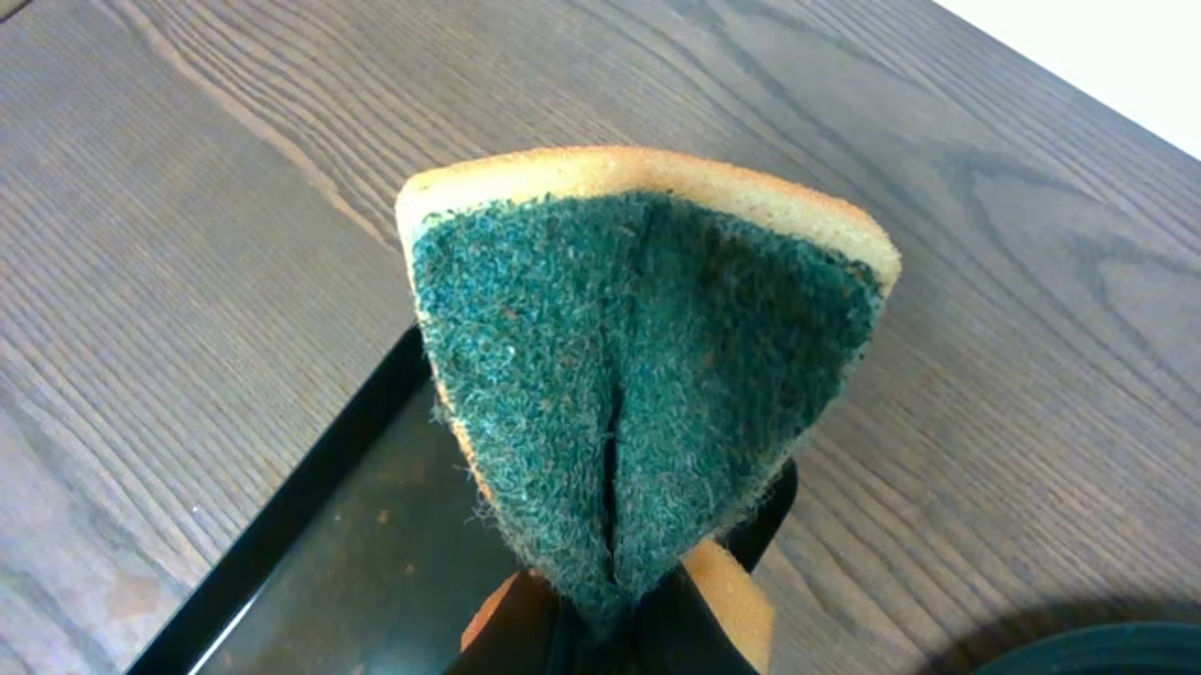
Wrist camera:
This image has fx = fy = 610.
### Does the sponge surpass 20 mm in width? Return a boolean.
True

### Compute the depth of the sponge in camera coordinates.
63 mm

